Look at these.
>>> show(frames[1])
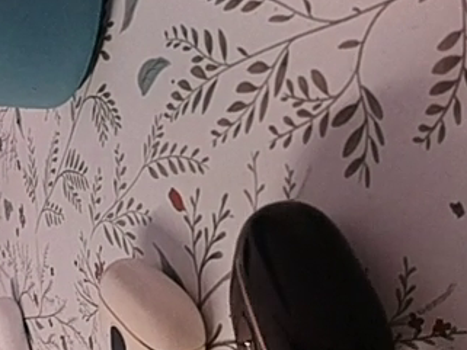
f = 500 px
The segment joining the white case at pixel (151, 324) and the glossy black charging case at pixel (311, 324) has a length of 8.1 cm.
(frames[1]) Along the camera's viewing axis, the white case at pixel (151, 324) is 15.2 cm out.
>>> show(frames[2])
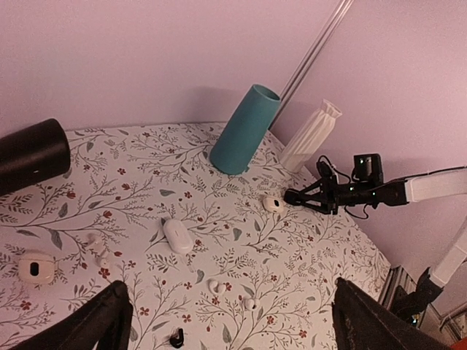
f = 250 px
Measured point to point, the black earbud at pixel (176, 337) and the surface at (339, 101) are 80.5 cm apart.
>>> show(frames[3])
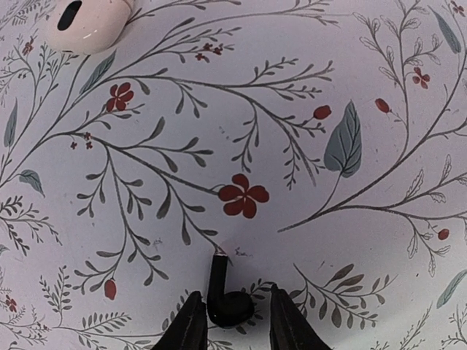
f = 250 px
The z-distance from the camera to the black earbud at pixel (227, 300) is 9.4 cm.
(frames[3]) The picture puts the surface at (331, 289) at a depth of 9.4 cm.
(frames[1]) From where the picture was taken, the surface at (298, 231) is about 9.8 cm away.
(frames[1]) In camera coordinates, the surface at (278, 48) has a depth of 12.8 cm.
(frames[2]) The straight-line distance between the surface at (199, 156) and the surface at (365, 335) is 56.7 cm.
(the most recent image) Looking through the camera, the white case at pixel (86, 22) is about 8.9 cm away.
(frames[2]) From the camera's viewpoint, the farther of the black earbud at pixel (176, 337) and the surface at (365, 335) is the black earbud at pixel (176, 337).
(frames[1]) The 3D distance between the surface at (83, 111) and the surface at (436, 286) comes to 18.7 cm.
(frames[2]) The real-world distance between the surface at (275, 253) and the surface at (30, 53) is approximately 60.0 cm.
